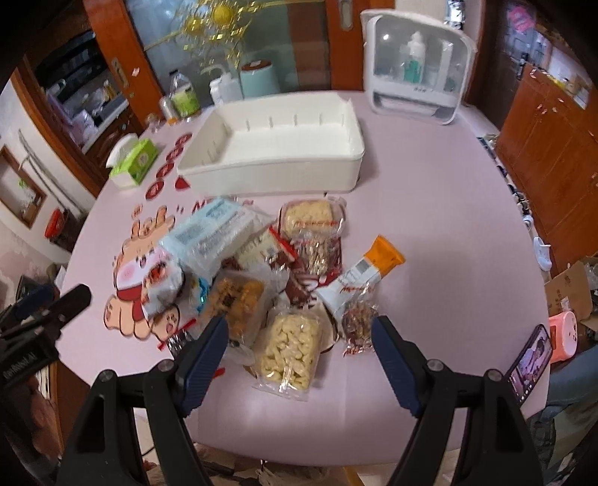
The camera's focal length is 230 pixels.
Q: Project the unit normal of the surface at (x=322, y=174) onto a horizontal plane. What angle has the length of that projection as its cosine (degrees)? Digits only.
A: 6
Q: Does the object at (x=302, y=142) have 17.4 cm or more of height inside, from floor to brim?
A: no
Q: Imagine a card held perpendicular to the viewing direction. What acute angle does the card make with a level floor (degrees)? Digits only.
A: 30
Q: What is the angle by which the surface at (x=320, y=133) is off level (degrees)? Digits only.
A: 3
